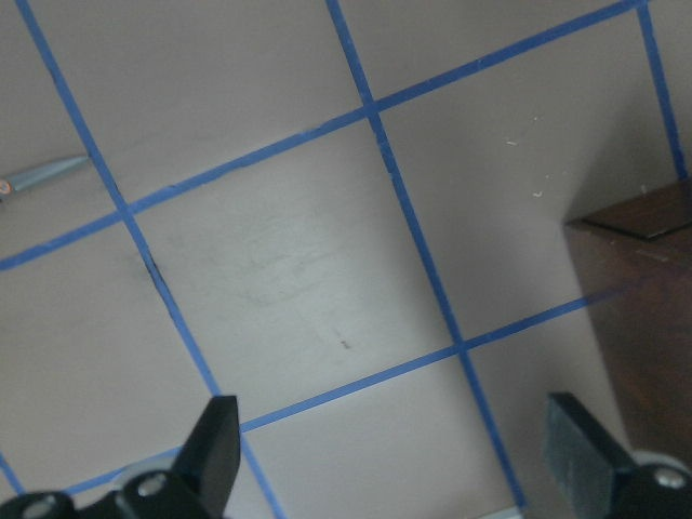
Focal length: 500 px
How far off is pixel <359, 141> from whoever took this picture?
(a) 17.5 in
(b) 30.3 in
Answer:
(a)
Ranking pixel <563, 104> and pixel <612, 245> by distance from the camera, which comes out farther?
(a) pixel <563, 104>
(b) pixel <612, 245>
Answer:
(a)
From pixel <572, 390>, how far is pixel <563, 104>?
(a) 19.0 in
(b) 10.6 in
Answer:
(b)
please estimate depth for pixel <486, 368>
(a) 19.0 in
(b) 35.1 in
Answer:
(a)
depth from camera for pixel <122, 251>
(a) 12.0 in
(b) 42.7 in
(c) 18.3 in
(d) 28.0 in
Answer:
(c)
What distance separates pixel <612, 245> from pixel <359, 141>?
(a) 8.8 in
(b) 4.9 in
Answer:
(a)
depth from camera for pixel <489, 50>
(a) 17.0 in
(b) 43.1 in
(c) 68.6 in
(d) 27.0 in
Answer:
(a)
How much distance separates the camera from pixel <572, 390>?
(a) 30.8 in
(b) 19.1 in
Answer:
(b)
